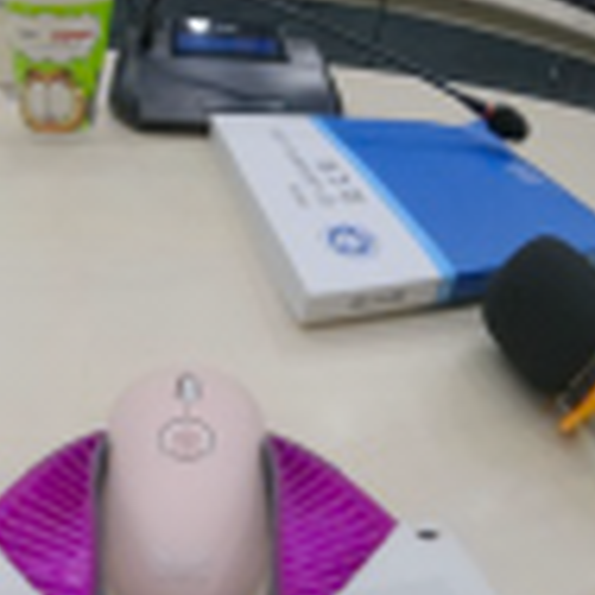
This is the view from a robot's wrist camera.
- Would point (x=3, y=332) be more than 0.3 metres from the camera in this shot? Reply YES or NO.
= NO
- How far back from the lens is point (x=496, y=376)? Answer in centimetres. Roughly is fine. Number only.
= 30
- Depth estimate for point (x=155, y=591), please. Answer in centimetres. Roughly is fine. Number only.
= 13
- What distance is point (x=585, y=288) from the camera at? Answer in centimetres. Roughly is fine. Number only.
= 25
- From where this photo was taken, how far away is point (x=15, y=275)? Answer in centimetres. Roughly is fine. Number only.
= 27
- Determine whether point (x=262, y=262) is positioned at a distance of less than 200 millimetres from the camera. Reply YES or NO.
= NO
